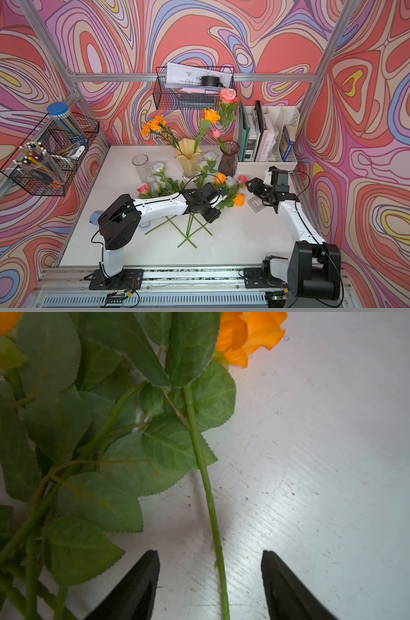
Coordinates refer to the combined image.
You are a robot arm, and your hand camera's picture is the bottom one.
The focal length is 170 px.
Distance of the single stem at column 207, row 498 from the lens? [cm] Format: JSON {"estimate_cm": 12.7}
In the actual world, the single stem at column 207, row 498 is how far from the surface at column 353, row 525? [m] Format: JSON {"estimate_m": 0.120}
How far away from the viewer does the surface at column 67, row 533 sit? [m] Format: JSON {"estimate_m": 0.103}
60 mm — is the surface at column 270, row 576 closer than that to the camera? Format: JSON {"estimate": false}
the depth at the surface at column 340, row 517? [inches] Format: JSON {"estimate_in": 5.4}
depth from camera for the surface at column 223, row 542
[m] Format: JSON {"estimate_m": 0.132}
